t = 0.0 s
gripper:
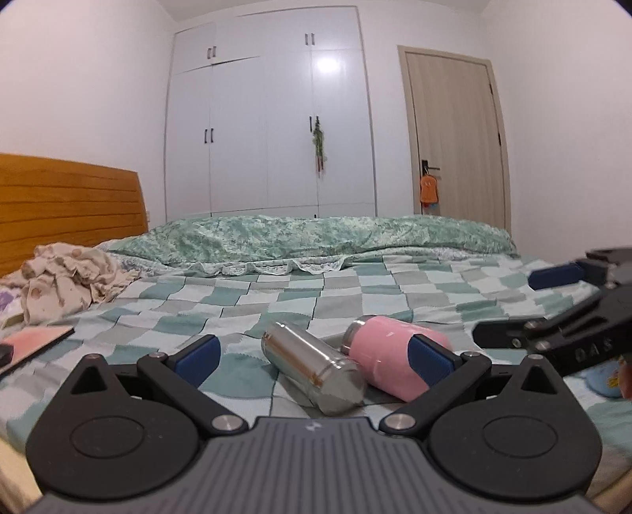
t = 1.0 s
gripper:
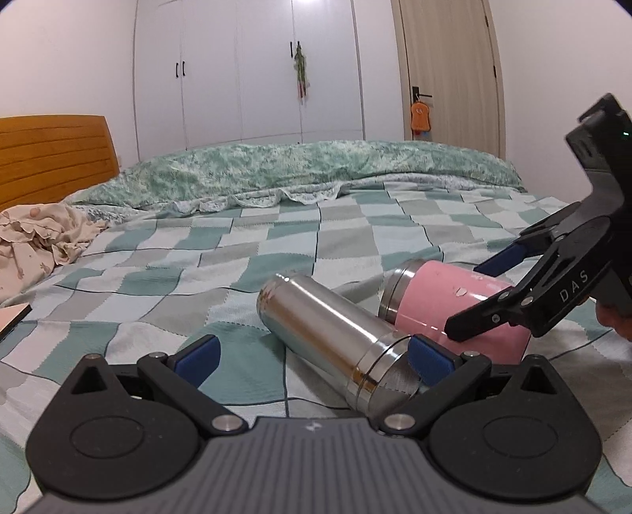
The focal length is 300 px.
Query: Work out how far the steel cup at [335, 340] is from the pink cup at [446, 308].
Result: ~7.8 cm.
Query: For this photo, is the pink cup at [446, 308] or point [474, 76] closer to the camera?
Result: The pink cup at [446, 308].
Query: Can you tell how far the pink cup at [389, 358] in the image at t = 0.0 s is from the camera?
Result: ~27.8 cm.
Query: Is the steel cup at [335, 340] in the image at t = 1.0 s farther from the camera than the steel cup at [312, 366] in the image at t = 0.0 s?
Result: No.
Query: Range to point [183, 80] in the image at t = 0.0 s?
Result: ~204.2 cm.
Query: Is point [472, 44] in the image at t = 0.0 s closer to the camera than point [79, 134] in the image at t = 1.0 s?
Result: No.
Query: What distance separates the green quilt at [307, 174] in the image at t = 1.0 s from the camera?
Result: ~86.6 cm.
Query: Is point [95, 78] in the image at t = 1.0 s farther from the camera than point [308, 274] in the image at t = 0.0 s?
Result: Yes.
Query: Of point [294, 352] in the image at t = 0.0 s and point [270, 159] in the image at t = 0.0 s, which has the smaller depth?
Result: Point [294, 352] in the image at t = 0.0 s.
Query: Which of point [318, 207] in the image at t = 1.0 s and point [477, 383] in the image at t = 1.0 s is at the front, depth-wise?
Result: Point [477, 383] in the image at t = 1.0 s.
